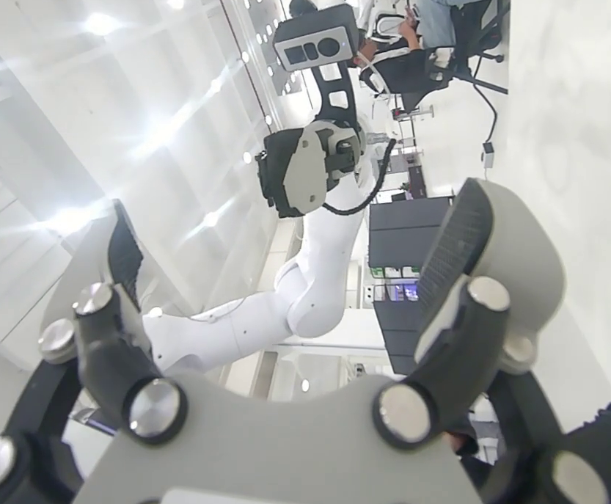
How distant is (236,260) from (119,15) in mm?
4651

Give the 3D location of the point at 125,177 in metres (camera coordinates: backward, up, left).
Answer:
(-4.614, 1.145, 2.729)

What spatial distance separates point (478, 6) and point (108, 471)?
8.867 ft

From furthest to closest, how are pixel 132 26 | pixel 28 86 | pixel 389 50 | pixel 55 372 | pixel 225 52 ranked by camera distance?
1. pixel 225 52
2. pixel 132 26
3. pixel 28 86
4. pixel 389 50
5. pixel 55 372

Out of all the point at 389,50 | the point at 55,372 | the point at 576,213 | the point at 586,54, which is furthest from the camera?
the point at 389,50

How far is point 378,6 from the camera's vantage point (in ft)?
7.382

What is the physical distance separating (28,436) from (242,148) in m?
6.873

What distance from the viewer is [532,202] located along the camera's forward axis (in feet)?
1.138

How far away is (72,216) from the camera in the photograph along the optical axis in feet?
13.933

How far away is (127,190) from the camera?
4.705 metres

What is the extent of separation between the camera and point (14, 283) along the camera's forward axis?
3.906 metres

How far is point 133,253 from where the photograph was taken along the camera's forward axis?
10.4 centimetres

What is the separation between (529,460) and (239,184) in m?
6.745

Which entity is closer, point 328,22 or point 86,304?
point 86,304

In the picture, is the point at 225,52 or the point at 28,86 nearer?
the point at 28,86

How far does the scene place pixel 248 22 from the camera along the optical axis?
5857 mm

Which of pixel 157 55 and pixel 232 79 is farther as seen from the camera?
pixel 232 79

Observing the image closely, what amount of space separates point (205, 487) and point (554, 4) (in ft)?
1.139

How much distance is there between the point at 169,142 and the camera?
508.1cm

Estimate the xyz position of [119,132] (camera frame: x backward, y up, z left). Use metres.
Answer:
(-4.414, 1.790, 2.791)

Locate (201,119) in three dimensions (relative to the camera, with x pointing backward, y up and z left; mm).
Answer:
(-5538, 2471, 1939)

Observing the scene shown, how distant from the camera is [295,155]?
21.1 centimetres

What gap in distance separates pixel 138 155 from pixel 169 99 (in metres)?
1.124
